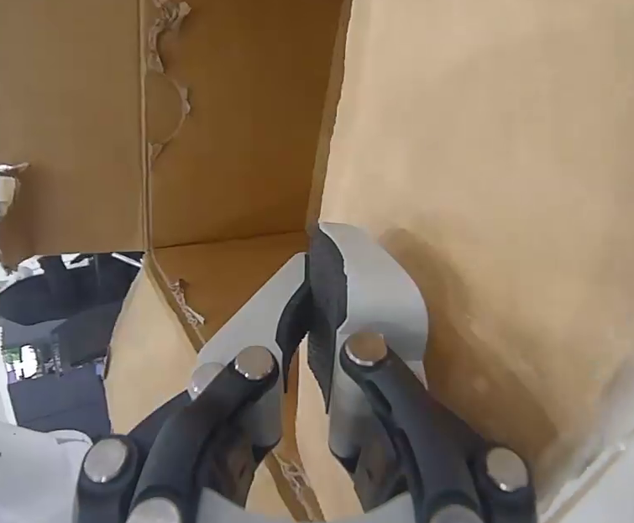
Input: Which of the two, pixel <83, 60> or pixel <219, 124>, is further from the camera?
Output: Pixel <219, 124>
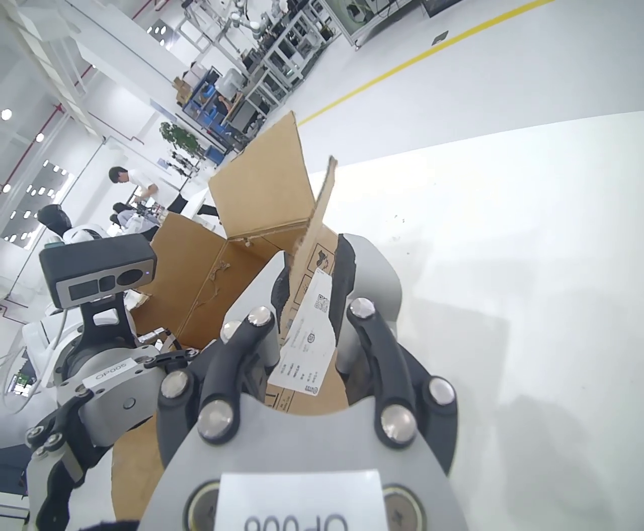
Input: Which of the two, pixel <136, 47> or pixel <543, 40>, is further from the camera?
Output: Pixel <136, 47>
